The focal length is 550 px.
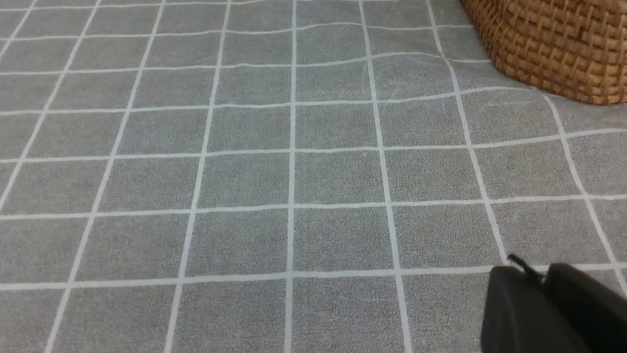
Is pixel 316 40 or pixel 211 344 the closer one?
pixel 211 344

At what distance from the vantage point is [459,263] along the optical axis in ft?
0.79

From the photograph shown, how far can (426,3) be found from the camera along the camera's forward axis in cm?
38.8

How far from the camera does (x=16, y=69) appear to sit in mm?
348

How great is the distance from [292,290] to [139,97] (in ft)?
0.53

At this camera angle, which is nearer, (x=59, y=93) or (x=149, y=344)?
(x=149, y=344)

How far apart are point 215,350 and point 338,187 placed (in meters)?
0.10

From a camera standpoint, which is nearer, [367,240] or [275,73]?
[367,240]

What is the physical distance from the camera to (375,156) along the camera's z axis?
0.934 ft

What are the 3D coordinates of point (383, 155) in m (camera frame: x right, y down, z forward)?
(0.036, -0.011, 0.285)

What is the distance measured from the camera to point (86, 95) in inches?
12.86

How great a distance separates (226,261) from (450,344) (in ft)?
0.32

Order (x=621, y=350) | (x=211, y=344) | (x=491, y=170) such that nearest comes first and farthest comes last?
1. (x=621, y=350)
2. (x=211, y=344)
3. (x=491, y=170)

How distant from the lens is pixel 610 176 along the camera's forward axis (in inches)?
10.65

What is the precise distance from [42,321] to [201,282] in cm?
6.4

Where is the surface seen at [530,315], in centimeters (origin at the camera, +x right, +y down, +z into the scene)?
(3.6, 2.3, 9.1)

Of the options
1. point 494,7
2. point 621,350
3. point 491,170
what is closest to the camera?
point 621,350

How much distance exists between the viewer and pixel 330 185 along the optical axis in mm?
272

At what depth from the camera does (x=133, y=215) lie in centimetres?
26.3

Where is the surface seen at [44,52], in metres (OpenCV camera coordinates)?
(-0.174, -0.081, 0.361)

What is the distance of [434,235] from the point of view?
0.819 feet

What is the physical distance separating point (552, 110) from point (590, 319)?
0.760ft

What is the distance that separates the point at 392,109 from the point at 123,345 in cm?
18.2
